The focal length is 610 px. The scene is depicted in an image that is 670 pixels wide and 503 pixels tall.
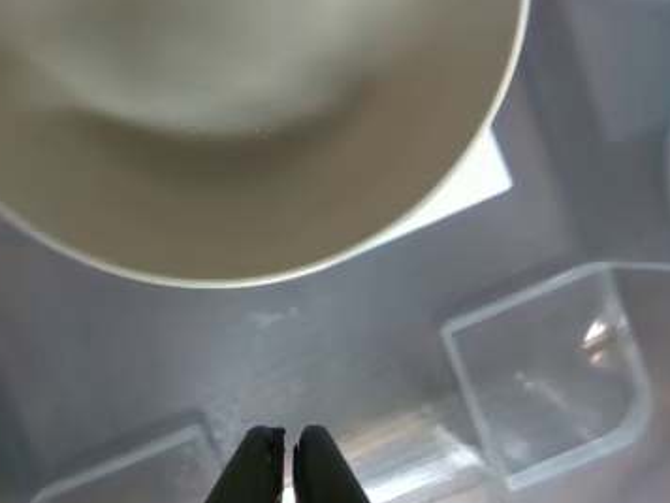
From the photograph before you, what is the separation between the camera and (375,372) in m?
0.245

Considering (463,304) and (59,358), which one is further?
(463,304)

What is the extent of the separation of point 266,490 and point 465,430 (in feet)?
0.643

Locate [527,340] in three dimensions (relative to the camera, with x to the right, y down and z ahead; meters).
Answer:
(0.076, 0.035, 0.253)

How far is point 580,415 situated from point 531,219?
0.084m

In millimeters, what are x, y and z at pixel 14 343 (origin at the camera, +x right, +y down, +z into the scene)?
(-122, 35, 222)

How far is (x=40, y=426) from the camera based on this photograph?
227 millimetres

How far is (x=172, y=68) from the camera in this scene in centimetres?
21.9

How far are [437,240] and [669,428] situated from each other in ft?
0.418

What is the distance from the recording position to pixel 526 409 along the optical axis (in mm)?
256

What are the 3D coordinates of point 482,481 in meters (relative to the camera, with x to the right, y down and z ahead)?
(0.059, 0.094, 0.257)

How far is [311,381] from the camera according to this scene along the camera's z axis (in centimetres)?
24.1

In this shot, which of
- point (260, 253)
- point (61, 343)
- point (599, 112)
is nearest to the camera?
point (260, 253)

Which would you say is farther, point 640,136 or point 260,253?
point 640,136

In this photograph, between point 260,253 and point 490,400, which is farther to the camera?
point 490,400

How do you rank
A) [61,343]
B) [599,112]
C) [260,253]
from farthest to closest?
[599,112], [61,343], [260,253]

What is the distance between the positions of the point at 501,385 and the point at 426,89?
0.125m

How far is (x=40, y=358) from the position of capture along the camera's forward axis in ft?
0.736

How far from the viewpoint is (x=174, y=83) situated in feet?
0.721

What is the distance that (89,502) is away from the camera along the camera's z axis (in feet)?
0.766

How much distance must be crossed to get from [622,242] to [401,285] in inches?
3.54

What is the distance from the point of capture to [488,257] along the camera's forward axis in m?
0.246

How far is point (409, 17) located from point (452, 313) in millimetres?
112
